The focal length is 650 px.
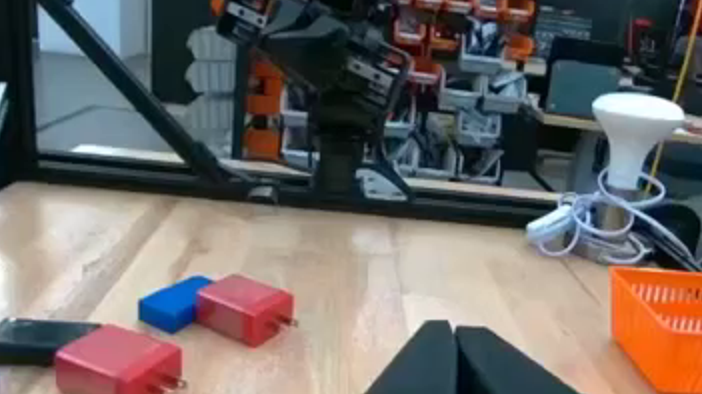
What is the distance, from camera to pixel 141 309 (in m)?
0.460

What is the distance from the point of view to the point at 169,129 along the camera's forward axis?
0.721 m

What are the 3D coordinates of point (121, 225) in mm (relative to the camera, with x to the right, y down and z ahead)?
(-223, 28, 637)

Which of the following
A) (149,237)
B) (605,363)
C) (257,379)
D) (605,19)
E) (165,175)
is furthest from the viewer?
(605,19)

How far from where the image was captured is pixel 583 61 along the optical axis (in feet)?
7.242

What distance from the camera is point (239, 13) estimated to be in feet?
1.987

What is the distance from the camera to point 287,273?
570mm

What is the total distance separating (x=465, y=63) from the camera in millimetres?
2252

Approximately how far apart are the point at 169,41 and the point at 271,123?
7.716ft

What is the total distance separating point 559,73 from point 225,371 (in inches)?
80.93

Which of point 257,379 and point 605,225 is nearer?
point 257,379

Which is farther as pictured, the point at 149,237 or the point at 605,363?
the point at 149,237

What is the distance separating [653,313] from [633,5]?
15.860ft

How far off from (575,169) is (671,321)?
7.437ft

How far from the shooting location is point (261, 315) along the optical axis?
445 mm

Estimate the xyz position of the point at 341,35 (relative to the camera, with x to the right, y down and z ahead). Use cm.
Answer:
(-0.8, -13.7, 55.6)

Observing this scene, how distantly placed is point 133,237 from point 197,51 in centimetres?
231.9

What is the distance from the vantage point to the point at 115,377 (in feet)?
1.164

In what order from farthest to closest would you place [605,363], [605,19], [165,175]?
[605,19]
[165,175]
[605,363]

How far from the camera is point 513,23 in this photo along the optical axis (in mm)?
2279

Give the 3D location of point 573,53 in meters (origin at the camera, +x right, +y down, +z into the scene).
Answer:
(0.768, -0.495, 2.208)

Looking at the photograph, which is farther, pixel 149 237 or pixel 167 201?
pixel 167 201

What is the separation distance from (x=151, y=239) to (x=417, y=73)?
181.3 cm
